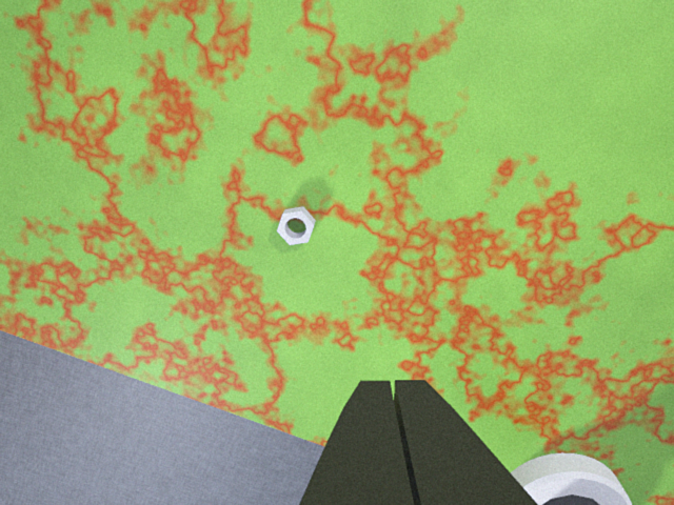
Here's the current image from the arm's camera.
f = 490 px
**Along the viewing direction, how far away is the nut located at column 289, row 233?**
It's roughly 293 mm from the lens.

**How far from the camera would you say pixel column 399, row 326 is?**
That's 318 mm.

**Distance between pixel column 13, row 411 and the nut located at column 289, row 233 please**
Around 1389 mm, point to point.

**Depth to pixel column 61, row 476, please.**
1385 mm from the camera.

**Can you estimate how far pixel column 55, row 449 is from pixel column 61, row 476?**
Around 93 mm, point to point.

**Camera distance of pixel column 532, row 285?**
Roughly 304 mm from the viewpoint.

